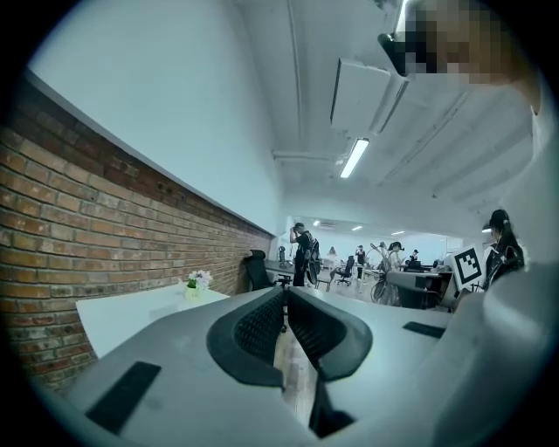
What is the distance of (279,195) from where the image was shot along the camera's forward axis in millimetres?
3253

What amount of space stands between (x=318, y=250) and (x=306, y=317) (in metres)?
2.723

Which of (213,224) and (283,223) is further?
(283,223)

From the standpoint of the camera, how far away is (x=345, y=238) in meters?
4.564

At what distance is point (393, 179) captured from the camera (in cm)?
294.5

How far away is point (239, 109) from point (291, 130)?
4.427 ft

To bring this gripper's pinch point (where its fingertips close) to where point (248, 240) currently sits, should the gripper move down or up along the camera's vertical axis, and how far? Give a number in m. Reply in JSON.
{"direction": "down", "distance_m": 0.227}

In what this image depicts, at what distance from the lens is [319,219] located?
371.5cm

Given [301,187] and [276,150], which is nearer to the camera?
[276,150]

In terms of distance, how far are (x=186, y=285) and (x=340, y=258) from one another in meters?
4.821

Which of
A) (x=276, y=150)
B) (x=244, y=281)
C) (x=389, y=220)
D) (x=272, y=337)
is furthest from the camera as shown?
(x=389, y=220)

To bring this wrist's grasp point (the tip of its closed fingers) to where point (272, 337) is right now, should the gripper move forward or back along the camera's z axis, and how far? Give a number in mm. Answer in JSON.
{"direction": "back", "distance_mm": 31}

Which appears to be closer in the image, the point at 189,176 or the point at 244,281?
the point at 189,176

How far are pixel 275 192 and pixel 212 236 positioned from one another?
77.40 inches

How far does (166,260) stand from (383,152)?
374.0 centimetres

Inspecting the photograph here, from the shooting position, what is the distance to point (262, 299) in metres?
0.084

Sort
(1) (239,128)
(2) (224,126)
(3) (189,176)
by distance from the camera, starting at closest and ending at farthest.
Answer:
1. (3) (189,176)
2. (2) (224,126)
3. (1) (239,128)

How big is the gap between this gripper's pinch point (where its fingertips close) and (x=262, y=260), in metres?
2.155

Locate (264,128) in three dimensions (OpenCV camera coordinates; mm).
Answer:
(-244, -1395, 1698)

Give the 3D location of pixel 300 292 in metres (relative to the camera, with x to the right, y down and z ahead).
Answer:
(0.015, 0.056, 0.098)

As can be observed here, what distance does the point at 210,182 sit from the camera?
876 mm

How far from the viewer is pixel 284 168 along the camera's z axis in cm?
318.5

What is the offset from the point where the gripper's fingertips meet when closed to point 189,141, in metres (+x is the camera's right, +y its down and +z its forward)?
(-0.545, -0.535, 0.508)

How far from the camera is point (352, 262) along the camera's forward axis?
434.9 cm

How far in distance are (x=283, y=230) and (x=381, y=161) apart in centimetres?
313.1

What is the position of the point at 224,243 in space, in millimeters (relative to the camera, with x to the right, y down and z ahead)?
(-623, 226, 1399)

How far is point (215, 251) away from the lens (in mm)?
1231
